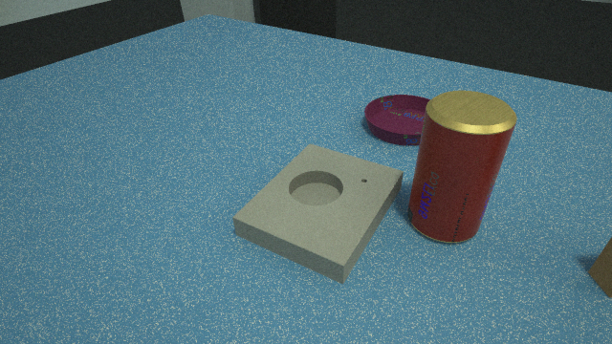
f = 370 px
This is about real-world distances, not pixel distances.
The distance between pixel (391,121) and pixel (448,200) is 224 mm.
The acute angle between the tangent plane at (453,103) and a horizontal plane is 0°.
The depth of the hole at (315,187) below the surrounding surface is 16 mm.
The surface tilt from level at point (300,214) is 0°.
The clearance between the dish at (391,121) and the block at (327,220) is 73 mm.
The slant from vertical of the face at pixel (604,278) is 0°.
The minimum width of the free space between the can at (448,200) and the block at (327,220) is 17 mm.
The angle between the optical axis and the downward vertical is 53°.
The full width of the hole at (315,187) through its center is 54 mm.
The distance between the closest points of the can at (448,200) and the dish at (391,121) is 91 mm.
